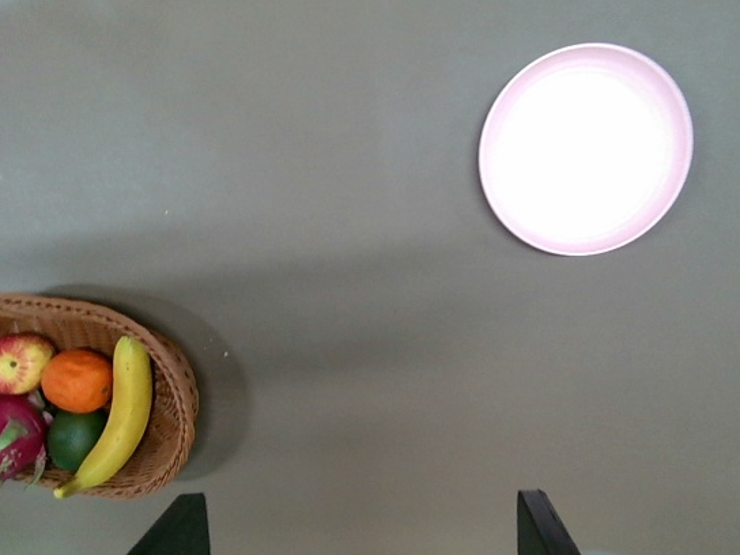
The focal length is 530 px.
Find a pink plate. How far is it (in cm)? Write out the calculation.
Location: (586, 144)
Edge pixels: (514, 77), (657, 220)
Span in the image = √((657 − 514)² + (220 − 77)²) = 202 px
Actual span ≈ 19.7 cm
Distance from the camera = focal length × actual span / span in the image = 530 × 19.7 / 202 = 51.7 cm
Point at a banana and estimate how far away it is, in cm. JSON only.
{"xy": [117, 442], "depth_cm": 61.2}
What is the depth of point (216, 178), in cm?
58.6
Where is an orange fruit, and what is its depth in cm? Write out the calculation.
Location: (78, 374)
Edge pixels: (76, 348), (76, 411)
Span in the image = 411 − 348 = 63 px
Actual span ≈ 7.2 cm
Distance from the camera = focal length × actual span / span in the image = 530 × 7.2 / 63 = 60.6 cm
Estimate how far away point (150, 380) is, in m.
0.626
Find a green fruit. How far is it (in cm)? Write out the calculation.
Location: (72, 435)
Edge pixels: (57, 465), (83, 414)
Span in the image = √((83 − 57)² + (465 − 414)²) = 57 px
Actual span ≈ 6.8 cm
Distance from the camera = focal length × actual span / span in the image = 530 × 6.8 / 57 = 63.2 cm
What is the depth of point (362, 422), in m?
0.632
